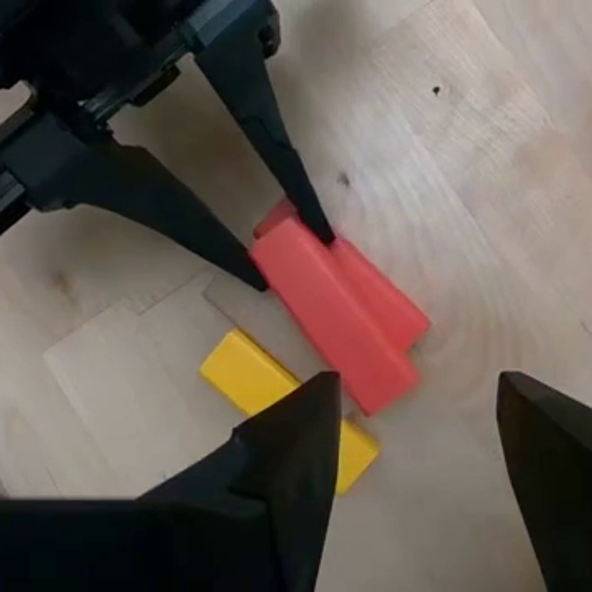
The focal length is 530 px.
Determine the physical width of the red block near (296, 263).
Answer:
2.2 cm wide.
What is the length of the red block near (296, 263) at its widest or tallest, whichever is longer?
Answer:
I make the red block near (296, 263) about 7.4 cm.
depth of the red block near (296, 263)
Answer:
Close to 19.0 cm.
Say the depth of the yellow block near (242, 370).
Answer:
Roughly 20.1 cm.
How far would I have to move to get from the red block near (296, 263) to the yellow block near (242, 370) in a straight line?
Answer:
That's roughly 4.7 cm.
